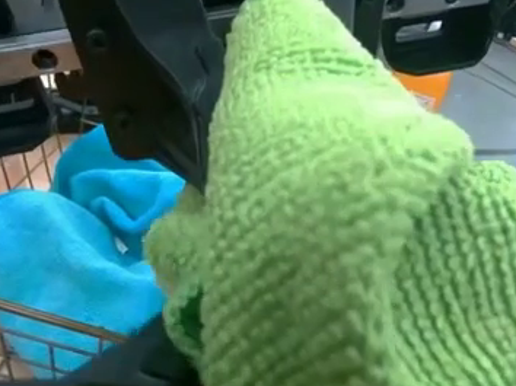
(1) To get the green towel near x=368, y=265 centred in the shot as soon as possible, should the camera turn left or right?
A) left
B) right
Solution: B) right
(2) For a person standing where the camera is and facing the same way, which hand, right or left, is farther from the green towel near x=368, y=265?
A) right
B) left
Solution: B) left
